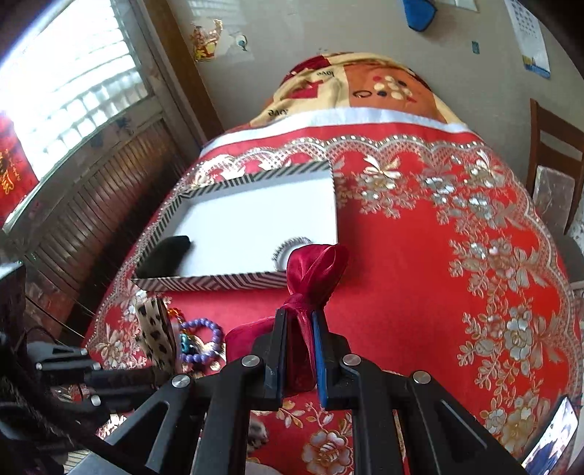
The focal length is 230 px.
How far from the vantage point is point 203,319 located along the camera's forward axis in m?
0.248

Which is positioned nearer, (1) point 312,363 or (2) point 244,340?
(1) point 312,363

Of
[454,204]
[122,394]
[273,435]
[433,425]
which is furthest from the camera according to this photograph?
[454,204]

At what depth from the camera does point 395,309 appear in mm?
206

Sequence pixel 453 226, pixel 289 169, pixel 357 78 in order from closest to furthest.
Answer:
1. pixel 453 226
2. pixel 289 169
3. pixel 357 78

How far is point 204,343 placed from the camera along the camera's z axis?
0.768ft

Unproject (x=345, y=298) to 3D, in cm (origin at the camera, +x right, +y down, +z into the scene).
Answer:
(5.7, 6.5, 23.1)

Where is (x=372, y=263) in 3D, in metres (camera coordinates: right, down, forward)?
(0.094, 0.030, 0.252)

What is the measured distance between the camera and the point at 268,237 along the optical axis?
12.81 inches

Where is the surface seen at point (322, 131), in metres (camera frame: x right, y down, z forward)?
(0.064, -0.228, 0.446)

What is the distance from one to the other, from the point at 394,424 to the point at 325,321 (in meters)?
0.065

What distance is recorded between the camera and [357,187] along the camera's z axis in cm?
35.9

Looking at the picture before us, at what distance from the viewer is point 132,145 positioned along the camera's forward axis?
20.87 inches

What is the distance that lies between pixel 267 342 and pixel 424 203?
1.016 ft

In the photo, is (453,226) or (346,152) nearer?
(453,226)

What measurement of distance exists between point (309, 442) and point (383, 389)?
154mm

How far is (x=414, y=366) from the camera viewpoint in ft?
0.527

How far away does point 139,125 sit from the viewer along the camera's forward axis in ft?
1.746

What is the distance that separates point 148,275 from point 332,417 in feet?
0.996

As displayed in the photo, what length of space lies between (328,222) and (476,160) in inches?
13.22

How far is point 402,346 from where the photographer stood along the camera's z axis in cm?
17.8

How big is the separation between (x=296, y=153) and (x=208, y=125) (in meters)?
0.580

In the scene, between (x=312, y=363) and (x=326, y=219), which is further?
(x=326, y=219)
